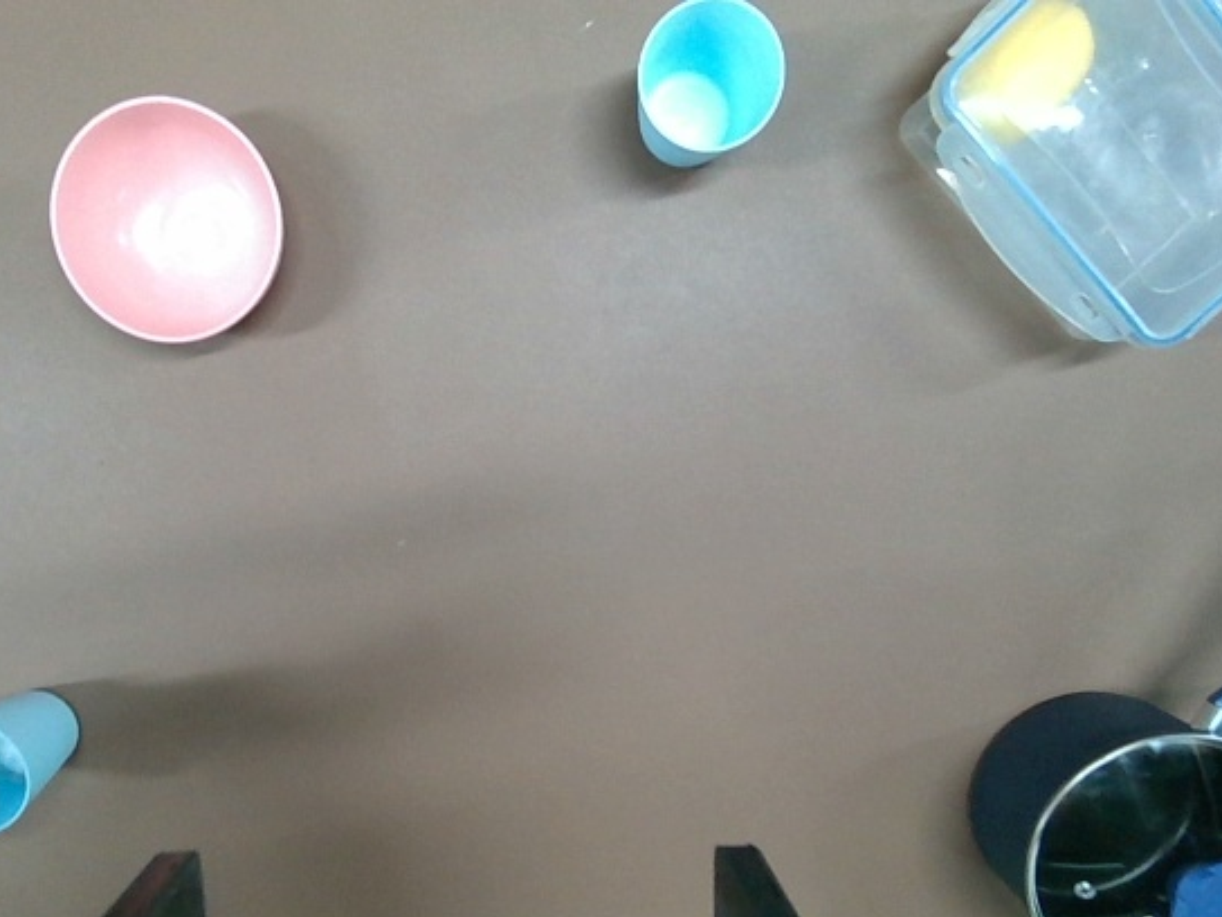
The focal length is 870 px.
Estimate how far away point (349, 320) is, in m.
0.56
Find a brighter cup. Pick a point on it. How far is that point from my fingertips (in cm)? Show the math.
Where the fingertips would meet: pixel (462, 859), depth: about 16.4 cm
Brighter cup: pixel (710, 61), depth: about 51.1 cm
Forward = object depth - fingertip depth = 51.1 - 16.4 = 34.7 cm
Right of the fingertips: about 12.4 cm
Down from the fingertips: about -34.5 cm
Straight-line distance = sqrt(forward^2 + right^2 + down^2) = sqrt(34.7^2 + 12.4^2 + (-34.5)^2) = 50.5 cm
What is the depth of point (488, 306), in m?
0.55
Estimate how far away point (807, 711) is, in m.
0.60
